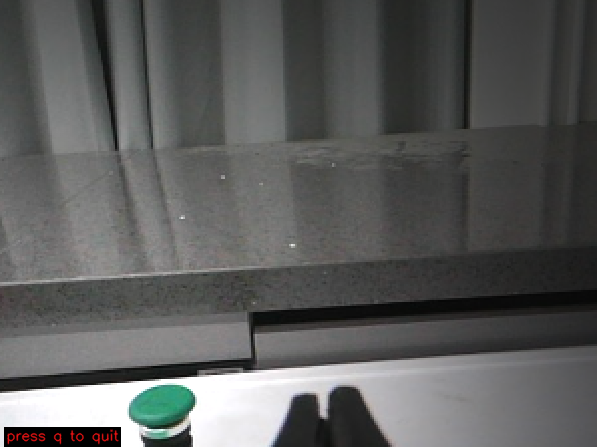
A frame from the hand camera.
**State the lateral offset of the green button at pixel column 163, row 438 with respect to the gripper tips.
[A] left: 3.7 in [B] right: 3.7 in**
A

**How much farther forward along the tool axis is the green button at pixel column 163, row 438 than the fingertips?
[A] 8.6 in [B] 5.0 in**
A

